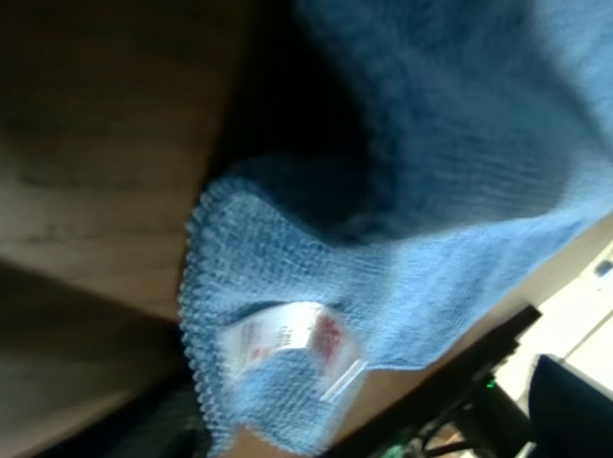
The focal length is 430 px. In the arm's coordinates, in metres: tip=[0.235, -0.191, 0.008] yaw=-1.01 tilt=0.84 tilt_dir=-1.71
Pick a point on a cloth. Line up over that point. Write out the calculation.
Cloth: at (530, 88)
Going straight down, the gripper lands at: (326, 327)
Error right in the picture ≈ 0.063 m
Error up in the picture ≈ 0.037 m
Picture right, in the arm's axes = (cos(yaw), sin(yaw)) = (cos(-1.01), sin(-1.01)) = (0.532, -0.847)
Picture up, in the arm's axes = (-sin(yaw), cos(yaw)) = (0.847, 0.532)
Move = error right × picture right + error up × picture up = 0.063 × (0.532, -0.847) + 0.037 × (0.847, 0.532) = (0.065, -0.034) m
Goal = tip + move = (0.235, -0.191) + (0.065, -0.034) = (0.300, -0.225) m
Length of the move = √(0.065² + (-0.034)²) = 0.073 m
Already lined up (within 0.02 m)? 0.073 ≥ 0.02, so no
